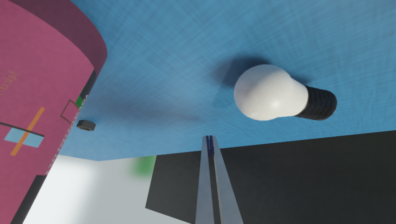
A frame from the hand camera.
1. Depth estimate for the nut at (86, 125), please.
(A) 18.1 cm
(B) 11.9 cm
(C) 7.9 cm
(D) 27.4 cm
A
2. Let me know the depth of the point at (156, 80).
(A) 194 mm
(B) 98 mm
B
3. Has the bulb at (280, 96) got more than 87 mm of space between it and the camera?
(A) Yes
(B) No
B
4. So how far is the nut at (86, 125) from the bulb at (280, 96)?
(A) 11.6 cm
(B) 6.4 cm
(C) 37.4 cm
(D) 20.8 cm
D
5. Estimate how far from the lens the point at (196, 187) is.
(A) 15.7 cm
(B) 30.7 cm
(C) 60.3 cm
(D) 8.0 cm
C
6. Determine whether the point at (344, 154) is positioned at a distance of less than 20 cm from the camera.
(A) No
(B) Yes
A
